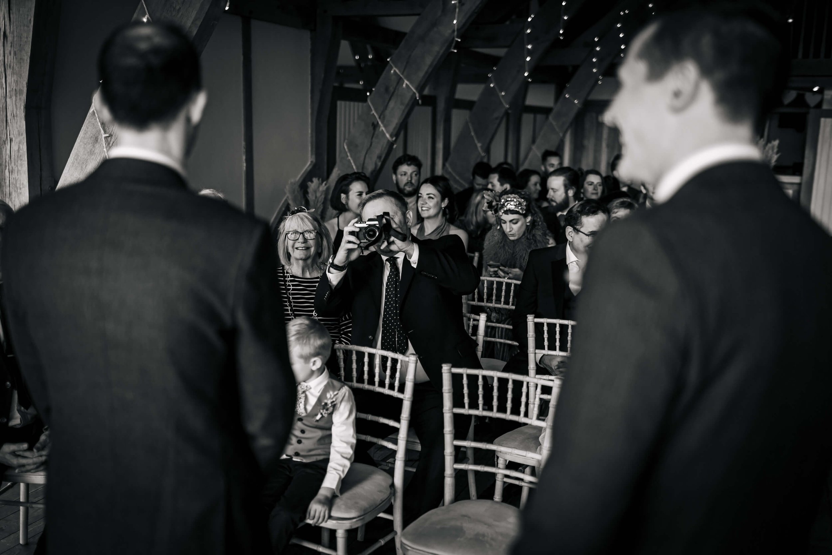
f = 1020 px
* **the camera at column 376, row 230 → the polka dot tie at column 392, row 314 length (centimeters):** 38
* **the man holding camera at column 405, row 322 range from camera (centimeters):** 365
* **camera range to the point at column 766, row 86 (centimeters):** 190
* **spatial distance the point at column 766, row 86 to the man holding camera at column 405, row 322 (centimeters):** 195
